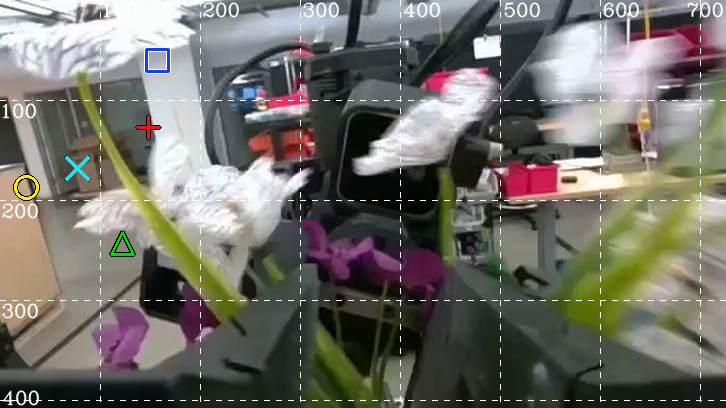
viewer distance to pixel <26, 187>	2.85 m.
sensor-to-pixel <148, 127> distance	4.72 m.
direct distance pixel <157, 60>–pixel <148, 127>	0.73 m.
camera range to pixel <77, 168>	4.58 m.
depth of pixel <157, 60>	4.67 m.
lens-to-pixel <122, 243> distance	4.32 m.
